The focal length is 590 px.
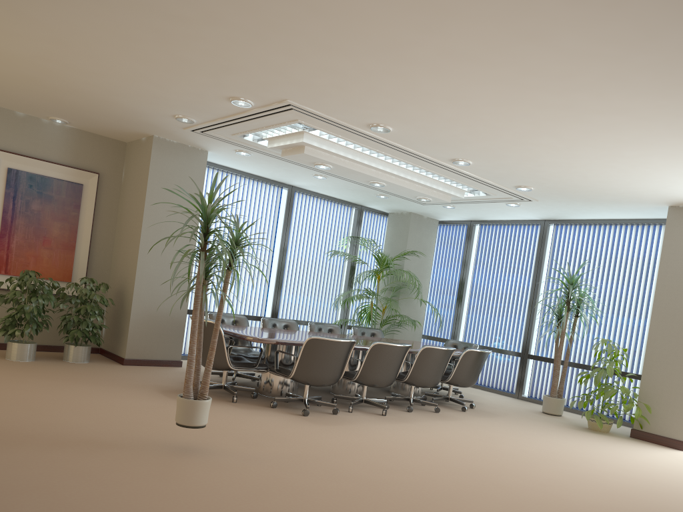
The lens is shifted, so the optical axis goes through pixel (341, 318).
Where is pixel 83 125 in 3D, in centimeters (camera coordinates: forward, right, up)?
(769, -337, 252)

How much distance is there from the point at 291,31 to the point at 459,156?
3086 millimetres

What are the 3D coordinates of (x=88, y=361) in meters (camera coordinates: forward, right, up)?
(7.59, -3.27, -0.55)

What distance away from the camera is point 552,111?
15.8ft

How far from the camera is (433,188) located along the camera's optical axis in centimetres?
805

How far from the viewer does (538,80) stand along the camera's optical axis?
4.26 meters

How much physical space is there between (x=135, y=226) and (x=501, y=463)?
552 cm

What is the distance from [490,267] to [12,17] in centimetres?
828

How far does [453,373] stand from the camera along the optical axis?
7803 millimetres

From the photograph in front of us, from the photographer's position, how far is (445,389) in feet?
30.1

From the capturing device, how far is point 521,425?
7.42m

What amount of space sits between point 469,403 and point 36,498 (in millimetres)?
6611

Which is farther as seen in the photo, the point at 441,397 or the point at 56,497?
the point at 441,397

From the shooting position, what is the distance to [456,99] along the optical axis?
4.87 metres

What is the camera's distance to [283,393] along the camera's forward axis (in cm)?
698

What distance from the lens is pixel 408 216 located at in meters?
11.0

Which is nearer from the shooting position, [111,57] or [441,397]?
[111,57]

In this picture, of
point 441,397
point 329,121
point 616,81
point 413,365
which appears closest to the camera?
point 616,81

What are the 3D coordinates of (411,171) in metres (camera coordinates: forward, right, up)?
(7.64, 0.91, 1.92)

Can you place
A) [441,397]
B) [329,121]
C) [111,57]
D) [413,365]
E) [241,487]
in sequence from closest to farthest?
[241,487] < [111,57] < [329,121] < [413,365] < [441,397]

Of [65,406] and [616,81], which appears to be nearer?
[616,81]

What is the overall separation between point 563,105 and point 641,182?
254 centimetres

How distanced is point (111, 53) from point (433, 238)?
7.54 metres
